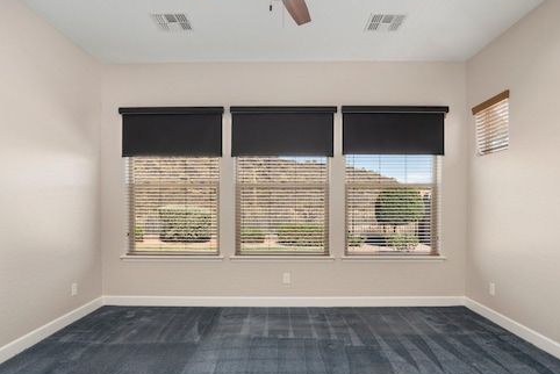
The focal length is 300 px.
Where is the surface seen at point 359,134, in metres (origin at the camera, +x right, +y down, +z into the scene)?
(0.99, -0.64, 3.80)

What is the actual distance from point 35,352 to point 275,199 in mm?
2742

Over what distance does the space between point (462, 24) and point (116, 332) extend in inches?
182

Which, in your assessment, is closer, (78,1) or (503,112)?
(78,1)

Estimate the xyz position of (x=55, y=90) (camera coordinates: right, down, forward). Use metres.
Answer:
(-2.29, -0.98, 3.12)

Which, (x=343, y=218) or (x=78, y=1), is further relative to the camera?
(x=343, y=218)

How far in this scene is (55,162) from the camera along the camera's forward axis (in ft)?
10.1

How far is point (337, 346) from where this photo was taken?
2.67 metres

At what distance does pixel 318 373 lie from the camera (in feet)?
7.34

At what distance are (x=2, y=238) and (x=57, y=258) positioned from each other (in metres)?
0.66

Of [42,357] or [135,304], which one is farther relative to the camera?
[135,304]

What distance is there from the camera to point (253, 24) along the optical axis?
10.1 ft

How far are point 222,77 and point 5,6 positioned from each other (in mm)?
2028

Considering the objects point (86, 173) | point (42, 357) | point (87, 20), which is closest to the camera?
point (42, 357)

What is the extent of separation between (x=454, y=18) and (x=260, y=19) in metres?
1.85

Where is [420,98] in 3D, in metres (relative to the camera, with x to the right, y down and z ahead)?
(1.74, -1.09, 3.84)

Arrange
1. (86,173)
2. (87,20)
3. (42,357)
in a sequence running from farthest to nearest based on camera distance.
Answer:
(86,173) > (87,20) > (42,357)

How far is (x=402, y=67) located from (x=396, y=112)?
57 centimetres

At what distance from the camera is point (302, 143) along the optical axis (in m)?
3.78

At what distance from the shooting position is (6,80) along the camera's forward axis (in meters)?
2.56

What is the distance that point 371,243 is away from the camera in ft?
12.4

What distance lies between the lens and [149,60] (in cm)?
384

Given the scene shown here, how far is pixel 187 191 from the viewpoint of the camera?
12.6 ft
